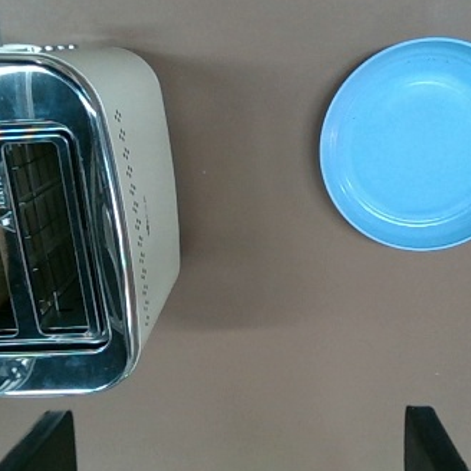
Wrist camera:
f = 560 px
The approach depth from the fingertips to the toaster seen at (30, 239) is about 226 mm.
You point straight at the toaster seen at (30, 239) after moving 164 mm to the left and 21 mm up.
